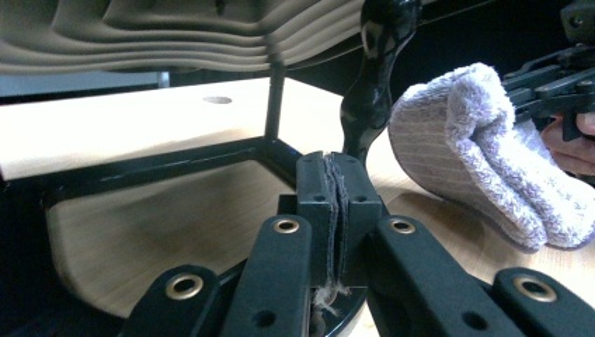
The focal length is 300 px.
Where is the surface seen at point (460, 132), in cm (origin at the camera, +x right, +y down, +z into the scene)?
(11.7, -2.5, 21.5)

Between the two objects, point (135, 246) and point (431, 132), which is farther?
point (431, 132)

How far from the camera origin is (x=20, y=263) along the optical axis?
0.174 meters

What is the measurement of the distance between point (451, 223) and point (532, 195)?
0.082m

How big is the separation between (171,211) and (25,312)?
10.4cm

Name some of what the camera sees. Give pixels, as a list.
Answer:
- glossy black post (372,77)

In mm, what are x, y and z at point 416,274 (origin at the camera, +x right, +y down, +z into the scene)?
(22, 20, 57)

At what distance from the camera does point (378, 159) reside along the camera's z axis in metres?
0.386

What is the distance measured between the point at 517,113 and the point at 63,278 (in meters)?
0.337

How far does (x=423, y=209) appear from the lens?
0.982ft

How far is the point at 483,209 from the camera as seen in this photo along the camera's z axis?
263 millimetres

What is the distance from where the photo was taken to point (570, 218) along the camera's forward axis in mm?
211

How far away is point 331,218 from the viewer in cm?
8.1

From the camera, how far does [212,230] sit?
0.746 ft

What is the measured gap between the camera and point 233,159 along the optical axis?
0.325 m

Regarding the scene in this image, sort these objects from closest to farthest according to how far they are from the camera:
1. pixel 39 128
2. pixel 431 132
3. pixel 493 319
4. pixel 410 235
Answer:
pixel 493 319 → pixel 410 235 → pixel 431 132 → pixel 39 128

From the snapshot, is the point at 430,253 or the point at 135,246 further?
the point at 135,246

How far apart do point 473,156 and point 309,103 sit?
367 millimetres
